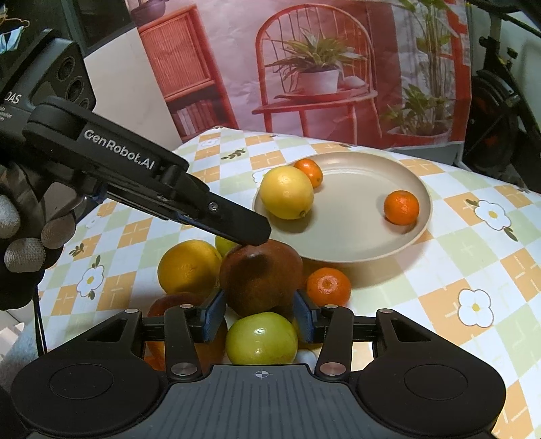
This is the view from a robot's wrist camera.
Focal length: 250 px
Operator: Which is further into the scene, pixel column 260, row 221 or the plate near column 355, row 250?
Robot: plate near column 355, row 250
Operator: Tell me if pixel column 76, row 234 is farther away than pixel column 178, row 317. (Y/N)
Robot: Y.
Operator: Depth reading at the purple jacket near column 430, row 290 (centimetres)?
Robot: No purple jacket visible.
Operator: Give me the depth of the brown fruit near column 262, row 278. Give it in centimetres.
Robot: 14.3
